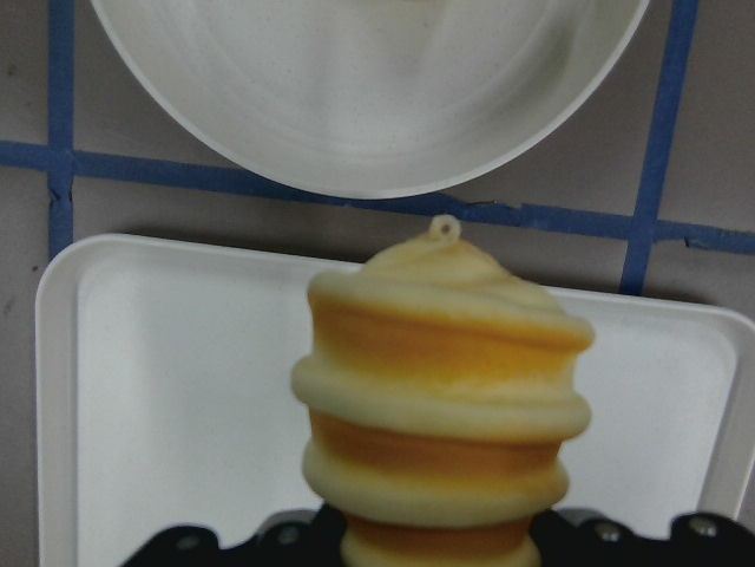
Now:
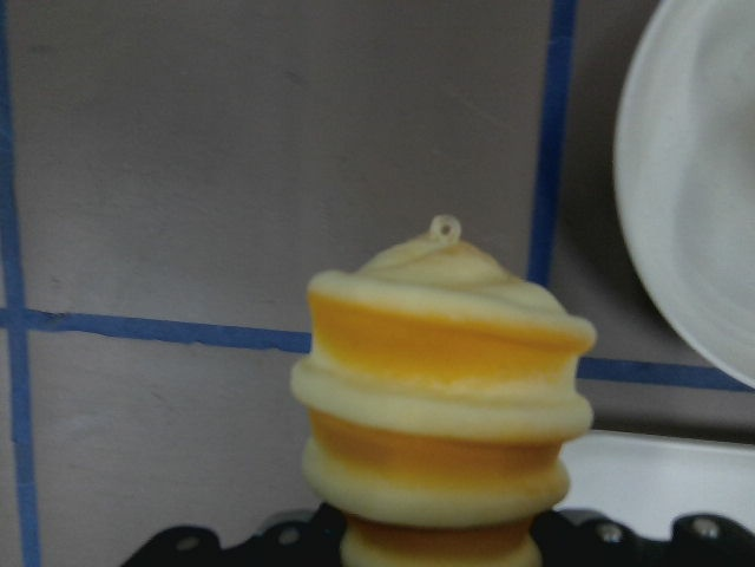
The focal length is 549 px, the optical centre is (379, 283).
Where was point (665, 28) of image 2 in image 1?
out of view
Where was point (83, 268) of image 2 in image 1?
out of view
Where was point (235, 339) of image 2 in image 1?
out of view
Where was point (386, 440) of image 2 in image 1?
moved
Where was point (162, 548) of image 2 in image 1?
on the gripper
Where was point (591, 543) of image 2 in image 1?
on the gripper
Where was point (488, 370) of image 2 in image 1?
moved
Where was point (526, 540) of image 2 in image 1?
on the gripper
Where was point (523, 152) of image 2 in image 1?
out of view
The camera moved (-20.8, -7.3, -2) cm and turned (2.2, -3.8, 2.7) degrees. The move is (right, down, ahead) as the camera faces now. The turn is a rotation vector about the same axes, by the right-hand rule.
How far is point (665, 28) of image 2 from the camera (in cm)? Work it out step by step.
In image 1: out of view, so can't triangulate
Estimated depth: about 22.2 cm
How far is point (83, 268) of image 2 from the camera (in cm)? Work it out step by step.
In image 1: out of view, so can't triangulate
Estimated depth: about 25.5 cm
